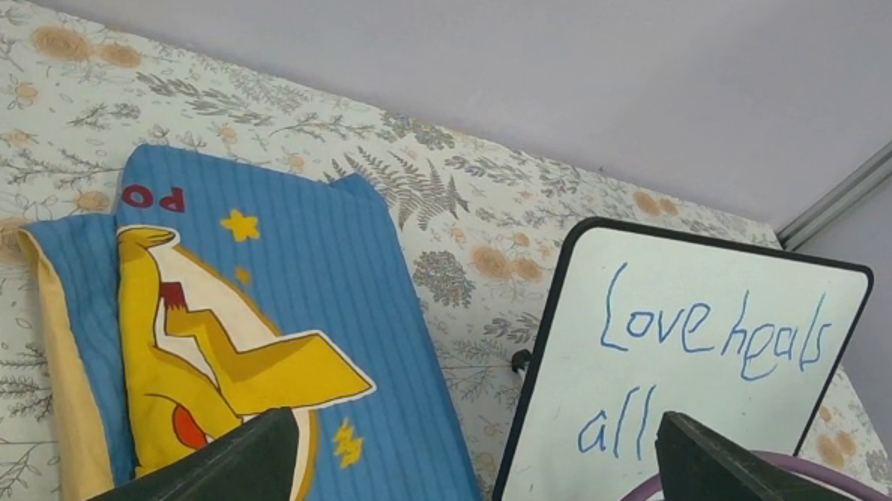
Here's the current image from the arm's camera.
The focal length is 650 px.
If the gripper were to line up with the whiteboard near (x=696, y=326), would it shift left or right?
right
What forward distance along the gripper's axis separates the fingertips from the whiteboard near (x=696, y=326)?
21.1 cm
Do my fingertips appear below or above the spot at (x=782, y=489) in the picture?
above
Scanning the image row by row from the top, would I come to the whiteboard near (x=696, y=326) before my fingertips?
yes
